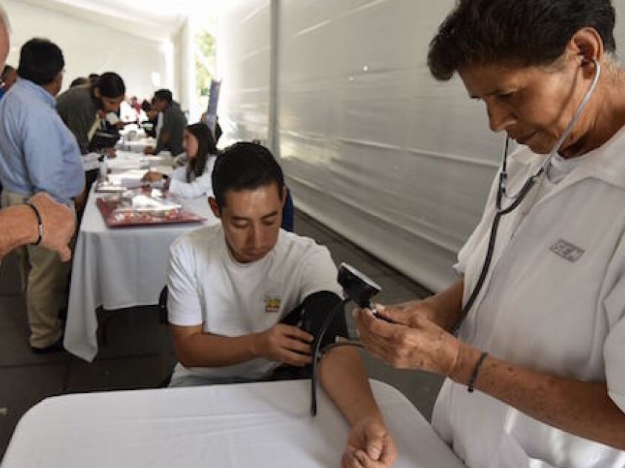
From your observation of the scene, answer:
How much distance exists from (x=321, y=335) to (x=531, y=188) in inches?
18.4

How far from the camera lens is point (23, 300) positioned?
347cm

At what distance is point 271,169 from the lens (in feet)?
4.71

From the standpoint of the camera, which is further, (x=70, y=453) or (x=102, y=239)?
(x=102, y=239)

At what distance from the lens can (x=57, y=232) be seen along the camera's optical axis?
114 centimetres

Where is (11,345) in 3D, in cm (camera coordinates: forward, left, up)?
(282, 173, -64)

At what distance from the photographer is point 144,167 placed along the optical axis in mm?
4712

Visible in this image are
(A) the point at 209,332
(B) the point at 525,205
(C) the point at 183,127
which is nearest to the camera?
(B) the point at 525,205

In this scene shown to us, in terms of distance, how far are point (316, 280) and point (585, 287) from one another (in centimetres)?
76

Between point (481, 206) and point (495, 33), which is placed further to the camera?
point (481, 206)

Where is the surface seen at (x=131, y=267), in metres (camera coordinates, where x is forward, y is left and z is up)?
(2.52, 0.90, -0.17)

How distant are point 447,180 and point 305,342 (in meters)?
2.27

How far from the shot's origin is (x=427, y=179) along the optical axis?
3.48 meters

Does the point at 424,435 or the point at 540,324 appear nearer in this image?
the point at 540,324

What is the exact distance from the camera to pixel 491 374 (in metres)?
0.82

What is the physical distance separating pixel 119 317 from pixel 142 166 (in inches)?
75.0

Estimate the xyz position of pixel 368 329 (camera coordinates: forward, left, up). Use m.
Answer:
(0.90, -0.09, -0.16)

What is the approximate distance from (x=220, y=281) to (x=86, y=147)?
331cm

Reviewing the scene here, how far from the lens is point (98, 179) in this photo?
394 centimetres

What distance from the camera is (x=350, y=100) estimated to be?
14.4 ft

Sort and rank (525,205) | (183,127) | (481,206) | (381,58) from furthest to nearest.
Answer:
(183,127) > (381,58) > (481,206) > (525,205)

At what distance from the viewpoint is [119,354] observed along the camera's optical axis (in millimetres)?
2828

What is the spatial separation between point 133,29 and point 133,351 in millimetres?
16500
